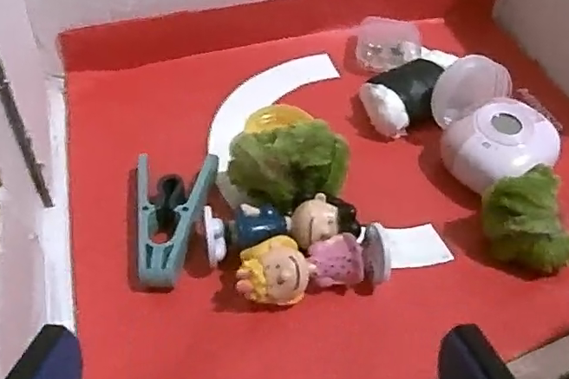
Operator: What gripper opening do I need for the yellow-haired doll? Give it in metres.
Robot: Around 0.022 m
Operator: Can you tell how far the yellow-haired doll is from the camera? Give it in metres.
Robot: Around 0.161 m
